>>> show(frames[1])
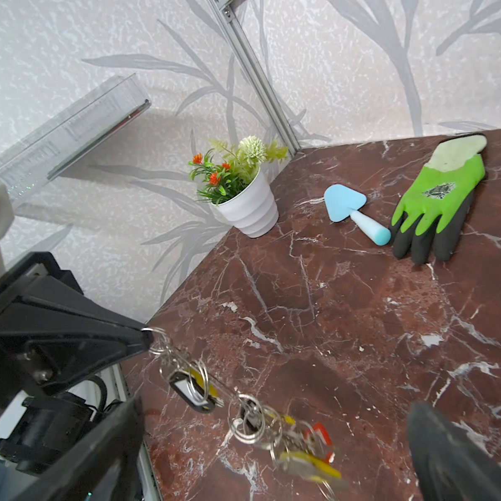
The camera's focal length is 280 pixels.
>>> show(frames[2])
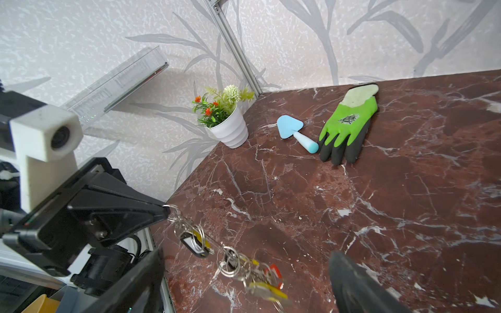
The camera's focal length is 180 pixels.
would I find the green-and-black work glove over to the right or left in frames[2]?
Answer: right
